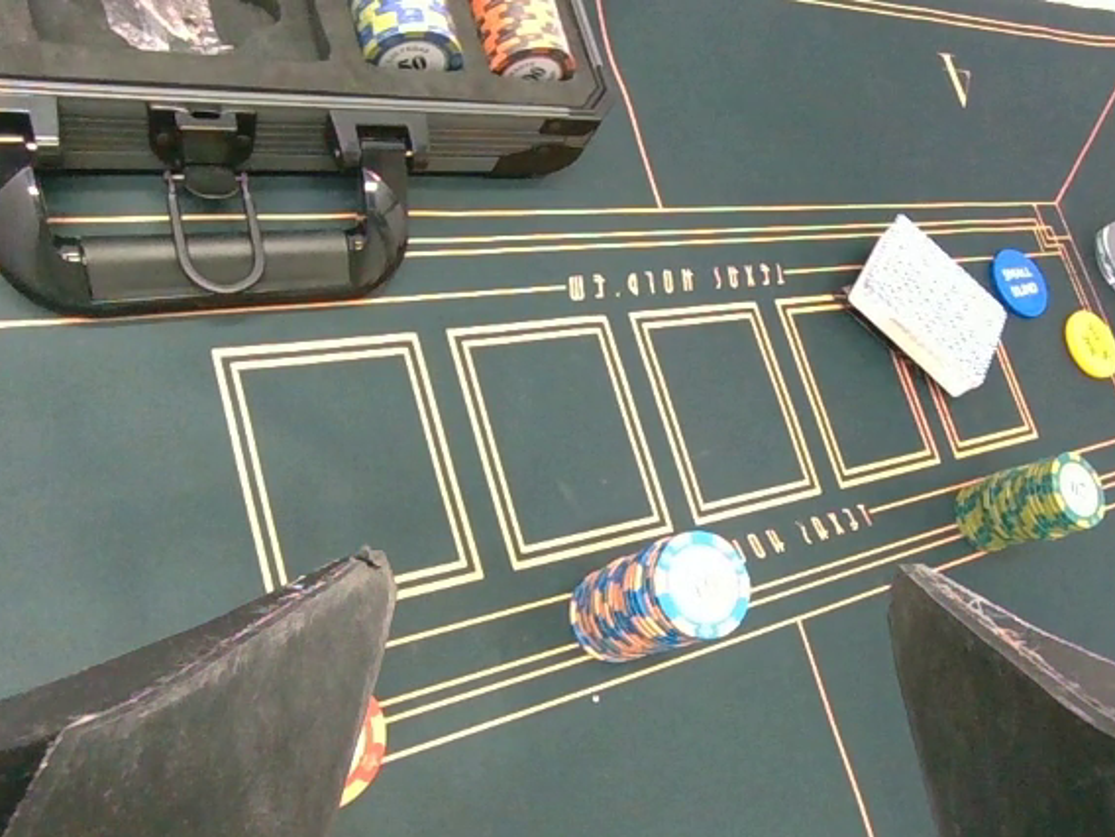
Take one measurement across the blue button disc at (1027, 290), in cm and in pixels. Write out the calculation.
Real span ≈ 4.9 cm
Edge pixels: (994, 257), (1046, 309)
Apparent span = √((1046 − 994)² + (309 − 257)²) = 74 px
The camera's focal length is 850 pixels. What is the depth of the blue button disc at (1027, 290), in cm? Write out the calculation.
Depth = focal length × real span / apparent span = 850 × 4.9 / 74 = 56.3 cm
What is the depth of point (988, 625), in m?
0.109
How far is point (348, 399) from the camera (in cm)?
33.6
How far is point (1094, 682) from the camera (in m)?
0.092
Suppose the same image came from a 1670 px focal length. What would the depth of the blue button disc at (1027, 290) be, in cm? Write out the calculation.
Depth = focal length × real span / apparent span = 1670 × 4.9 / 74 = 110.6 cm
